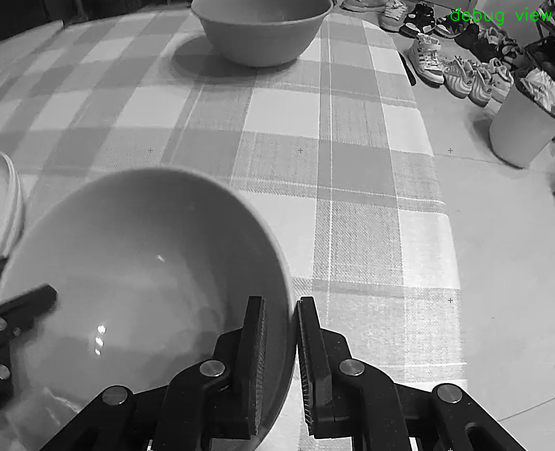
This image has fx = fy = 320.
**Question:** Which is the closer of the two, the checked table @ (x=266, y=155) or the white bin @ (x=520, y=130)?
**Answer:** the checked table

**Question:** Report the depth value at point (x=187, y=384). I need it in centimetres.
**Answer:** about 7.0 centimeters

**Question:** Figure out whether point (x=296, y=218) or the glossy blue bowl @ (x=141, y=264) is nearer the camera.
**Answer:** the glossy blue bowl @ (x=141, y=264)

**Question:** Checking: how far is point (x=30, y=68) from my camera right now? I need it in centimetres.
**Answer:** about 39.1 centimeters

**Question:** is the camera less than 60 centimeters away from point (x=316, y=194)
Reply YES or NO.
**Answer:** YES

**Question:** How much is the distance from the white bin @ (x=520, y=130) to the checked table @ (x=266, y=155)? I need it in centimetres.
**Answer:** about 97.0 centimeters

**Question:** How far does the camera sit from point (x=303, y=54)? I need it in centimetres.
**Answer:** about 38.2 centimeters

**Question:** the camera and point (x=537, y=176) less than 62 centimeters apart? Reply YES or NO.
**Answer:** NO

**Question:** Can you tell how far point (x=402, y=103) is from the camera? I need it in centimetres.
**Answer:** about 34.0 centimeters

